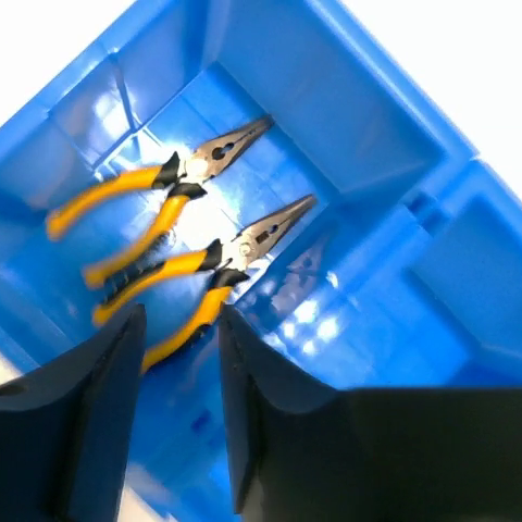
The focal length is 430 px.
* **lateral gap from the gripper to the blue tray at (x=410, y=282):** 15.3 cm to the right
